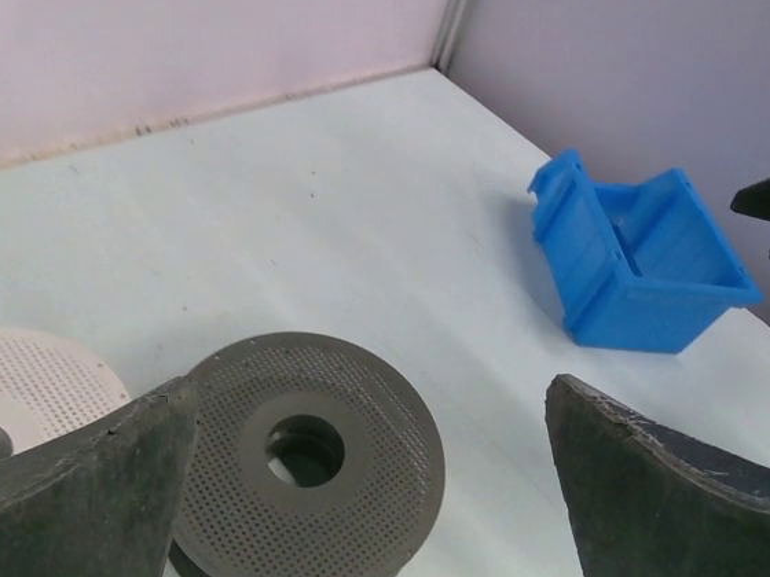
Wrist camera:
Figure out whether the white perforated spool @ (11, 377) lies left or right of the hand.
left
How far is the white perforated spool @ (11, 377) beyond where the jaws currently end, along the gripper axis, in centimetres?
approx. 13 centimetres
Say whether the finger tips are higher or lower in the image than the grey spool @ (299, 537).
higher
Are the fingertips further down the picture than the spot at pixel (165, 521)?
no
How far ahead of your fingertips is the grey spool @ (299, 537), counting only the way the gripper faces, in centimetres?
approx. 5 centimetres
